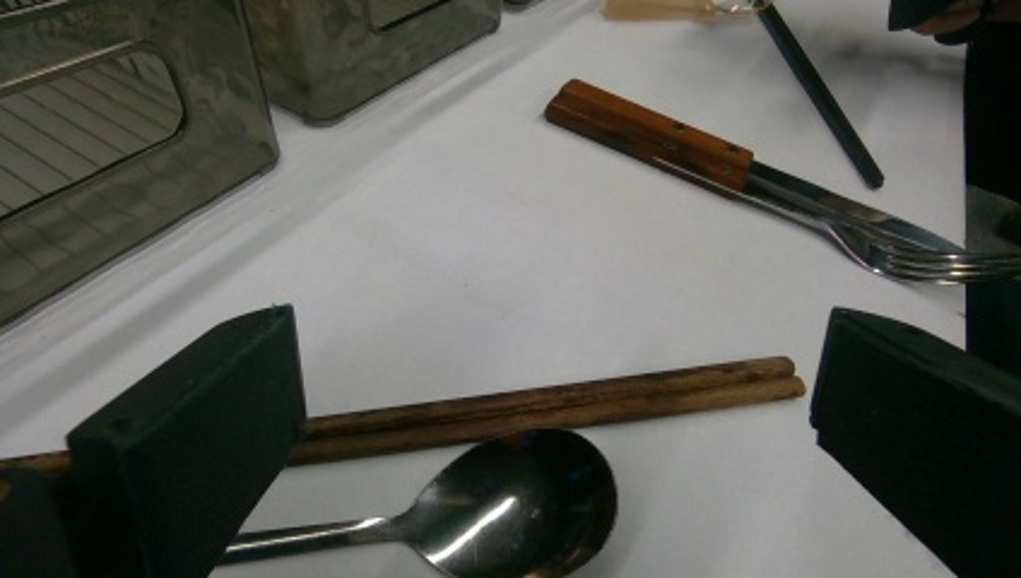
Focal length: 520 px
the handle at (704,160) maximum length (m): 0.096
Euclidean the shiny silver spoon at (511,516)–the handle at (704,160) (m): 0.179
measured depth of the handle at (704,160) (m): 0.235
